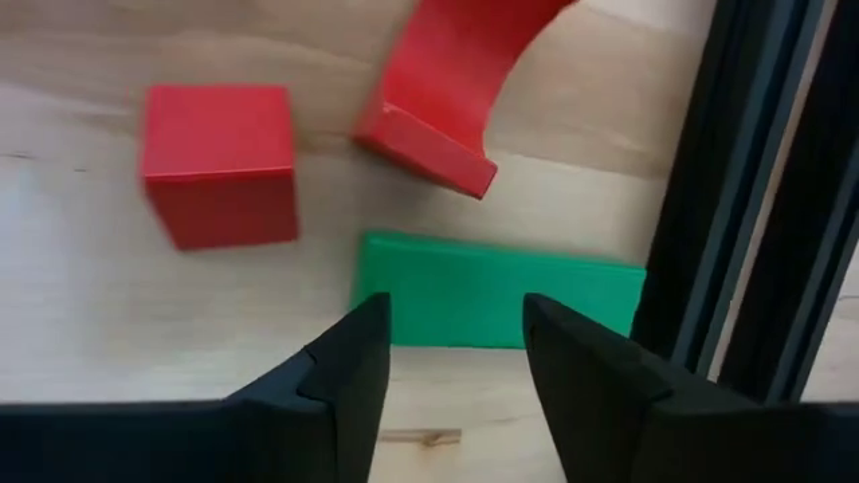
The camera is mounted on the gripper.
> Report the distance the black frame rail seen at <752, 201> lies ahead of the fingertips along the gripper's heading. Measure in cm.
5.8 cm
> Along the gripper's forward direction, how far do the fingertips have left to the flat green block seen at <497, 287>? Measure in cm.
2.7 cm
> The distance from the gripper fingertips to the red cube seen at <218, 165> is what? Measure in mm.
68 mm
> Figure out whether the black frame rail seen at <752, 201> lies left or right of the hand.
Right
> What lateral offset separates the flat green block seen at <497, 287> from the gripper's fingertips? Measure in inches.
Right: 0.4 in
